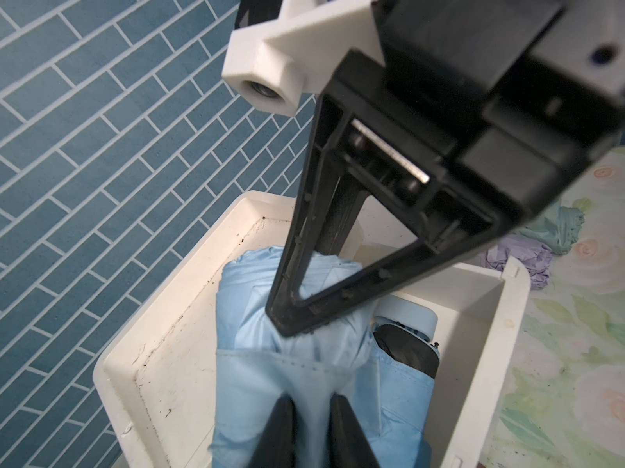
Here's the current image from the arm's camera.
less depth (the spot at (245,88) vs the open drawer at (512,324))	the spot at (245,88)
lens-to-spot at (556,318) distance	328 millimeters
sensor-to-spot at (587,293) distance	330 millimeters
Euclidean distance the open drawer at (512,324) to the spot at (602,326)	262 millimeters
